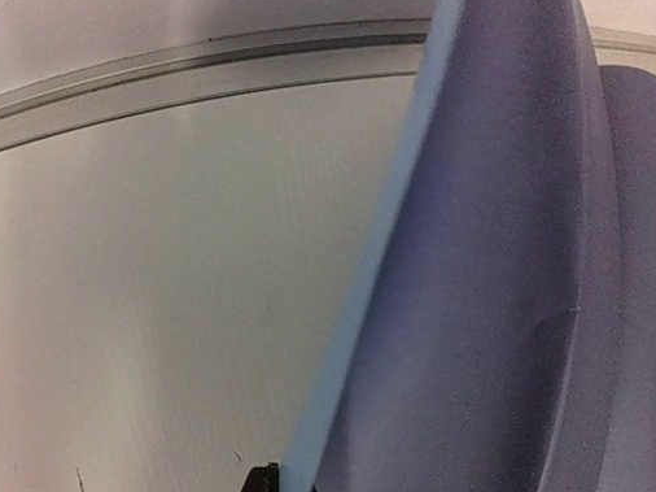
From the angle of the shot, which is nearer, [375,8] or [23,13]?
[23,13]

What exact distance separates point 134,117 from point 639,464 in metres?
0.325

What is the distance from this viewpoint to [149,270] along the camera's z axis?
0.193 metres

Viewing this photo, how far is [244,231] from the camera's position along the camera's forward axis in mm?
201

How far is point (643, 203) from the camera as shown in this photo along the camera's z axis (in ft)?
0.735

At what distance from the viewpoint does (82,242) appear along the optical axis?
0.191 metres

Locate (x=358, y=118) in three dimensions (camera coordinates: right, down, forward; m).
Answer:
(0.016, -0.064, 0.217)

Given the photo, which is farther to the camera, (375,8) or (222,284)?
(375,8)

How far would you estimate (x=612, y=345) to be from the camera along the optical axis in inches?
7.78

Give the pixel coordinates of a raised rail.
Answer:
[139, 77]

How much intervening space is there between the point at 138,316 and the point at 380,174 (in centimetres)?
13.3

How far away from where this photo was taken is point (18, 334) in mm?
179

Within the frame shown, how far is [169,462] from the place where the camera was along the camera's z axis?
177 mm

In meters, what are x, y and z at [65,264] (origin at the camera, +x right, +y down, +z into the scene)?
(-0.127, 0.008, 0.188)

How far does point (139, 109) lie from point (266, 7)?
0.293 ft

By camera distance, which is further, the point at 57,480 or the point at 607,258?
the point at 607,258

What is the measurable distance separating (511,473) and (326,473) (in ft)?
0.290

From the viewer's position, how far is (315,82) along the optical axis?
0.731ft
